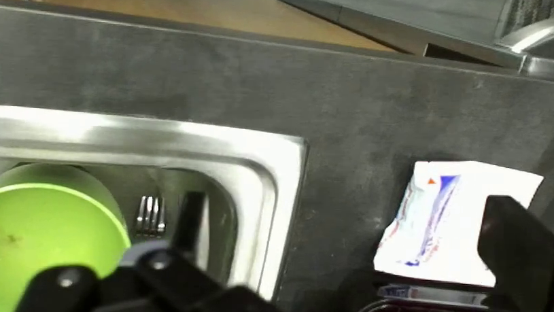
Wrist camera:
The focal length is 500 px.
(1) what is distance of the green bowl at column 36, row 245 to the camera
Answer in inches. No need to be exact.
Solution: 17 in
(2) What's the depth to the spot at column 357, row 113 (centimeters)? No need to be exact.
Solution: 36 cm
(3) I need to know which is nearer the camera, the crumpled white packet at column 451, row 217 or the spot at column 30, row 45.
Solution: The spot at column 30, row 45
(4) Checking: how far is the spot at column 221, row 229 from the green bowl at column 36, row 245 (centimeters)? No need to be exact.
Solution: 17 cm
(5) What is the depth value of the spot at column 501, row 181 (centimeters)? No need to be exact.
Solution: 42 cm
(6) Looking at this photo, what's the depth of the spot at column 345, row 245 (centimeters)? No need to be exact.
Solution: 40 cm
